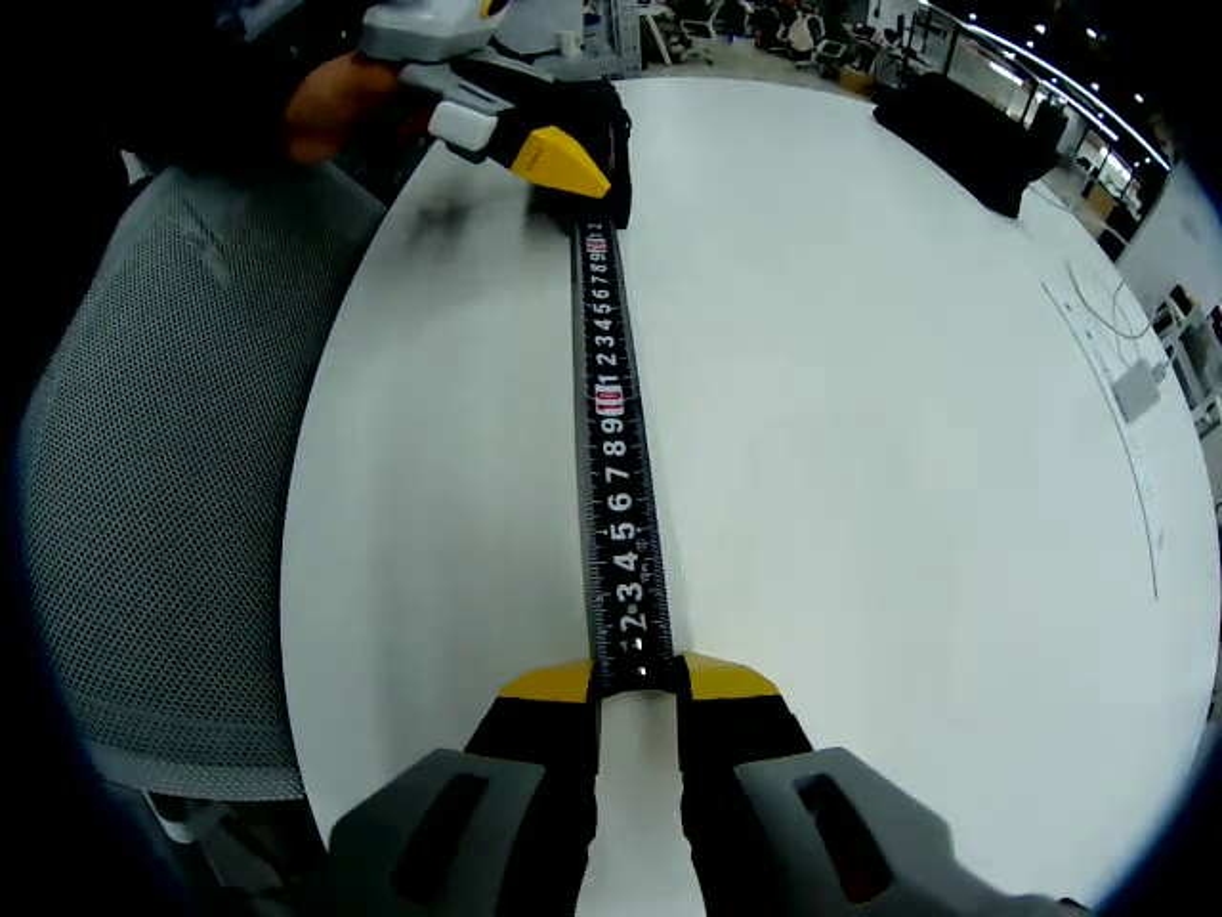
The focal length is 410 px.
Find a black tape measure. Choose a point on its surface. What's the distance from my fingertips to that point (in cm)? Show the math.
Where the fingertips would meet: at (638, 655), depth ~ 12.5 cm
Black tape measure: at (625, 577), depth ~ 12.4 cm
Forward = object depth - fingertip depth = 12.4 - 12.5 = -0.1 cm
Right of the fingertips ~ -0.4 cm
Down from the fingertips ~ -2.8 cm
Total distance = sqrt(forward**2 + right**2 + down**2) = sqrt((-0.1)**2 + (-0.4)**2 + (-2.8)**2) = 2.8 cm
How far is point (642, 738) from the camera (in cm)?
11.5
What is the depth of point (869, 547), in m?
0.132
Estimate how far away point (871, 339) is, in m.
0.167
